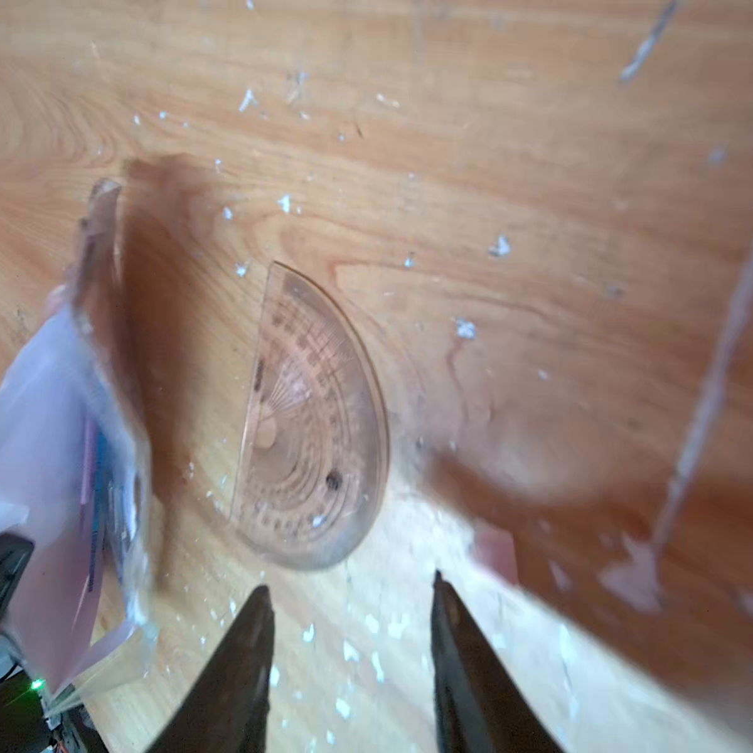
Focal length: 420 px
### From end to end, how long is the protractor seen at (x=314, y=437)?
0.087 m

